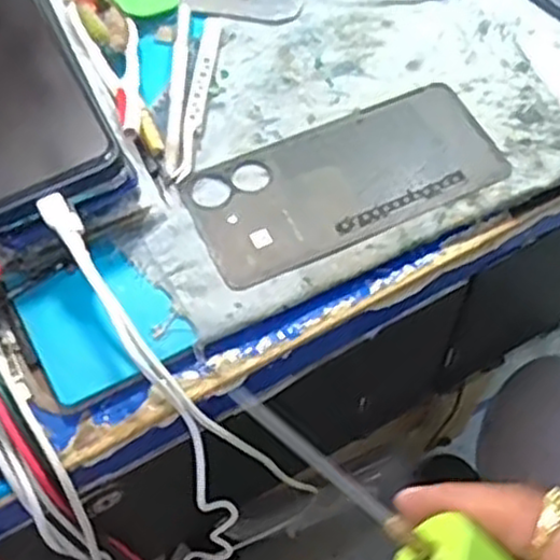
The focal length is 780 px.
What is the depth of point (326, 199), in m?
0.407
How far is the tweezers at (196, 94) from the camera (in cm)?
43.6
